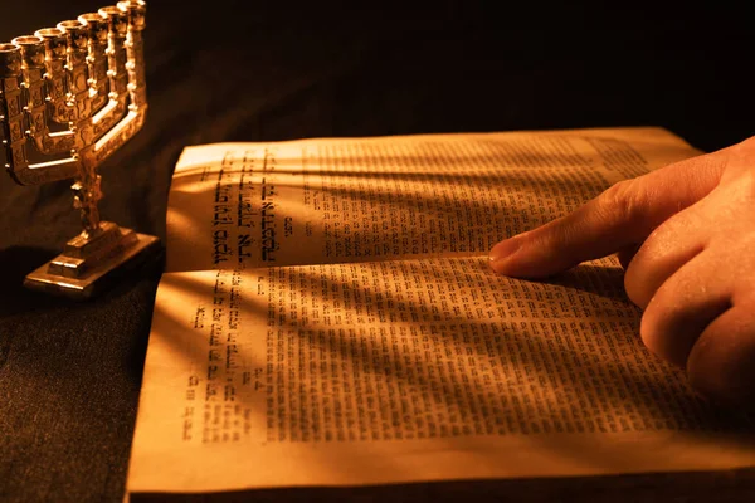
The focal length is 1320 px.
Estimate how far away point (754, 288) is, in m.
0.424
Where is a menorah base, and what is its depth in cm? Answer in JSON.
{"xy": [92, 262], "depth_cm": 53.5}
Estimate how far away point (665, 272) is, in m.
0.457
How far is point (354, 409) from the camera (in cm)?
42.6
